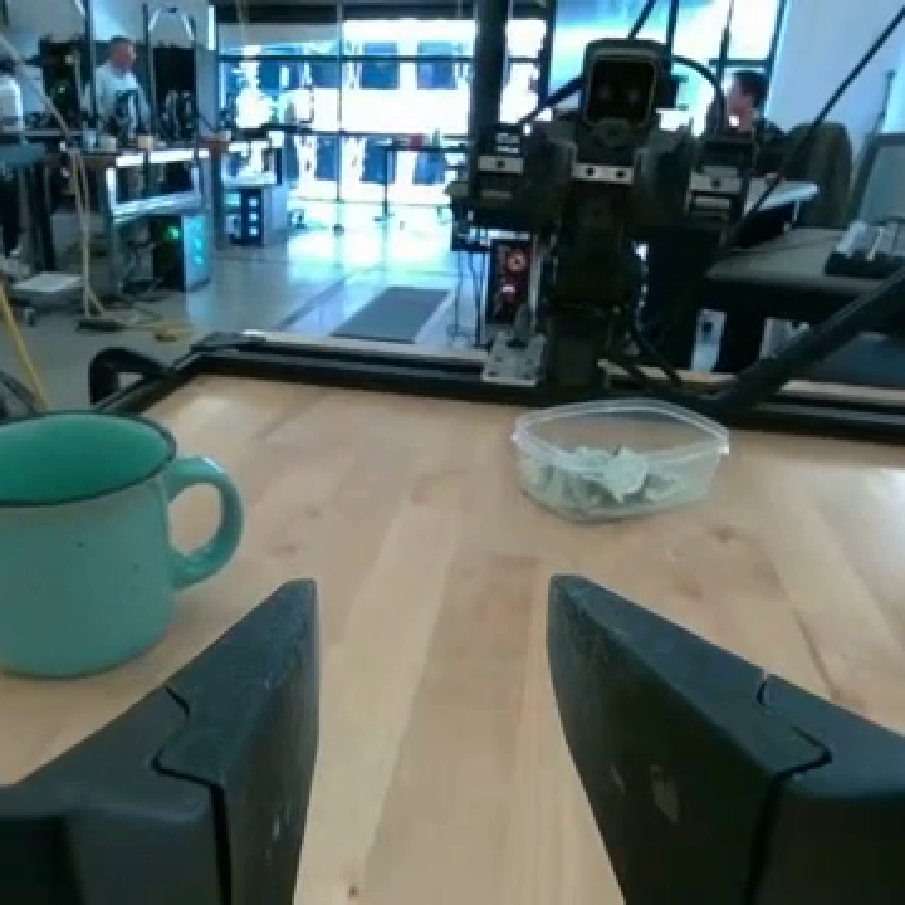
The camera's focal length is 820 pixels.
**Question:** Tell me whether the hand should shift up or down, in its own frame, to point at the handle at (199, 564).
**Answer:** down

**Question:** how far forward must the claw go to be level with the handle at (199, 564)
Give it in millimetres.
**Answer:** 286 millimetres

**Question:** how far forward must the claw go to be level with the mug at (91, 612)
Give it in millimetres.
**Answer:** 223 millimetres

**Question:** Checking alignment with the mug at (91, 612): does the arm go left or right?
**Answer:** left

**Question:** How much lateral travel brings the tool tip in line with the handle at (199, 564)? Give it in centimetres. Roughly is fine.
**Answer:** left 9 centimetres

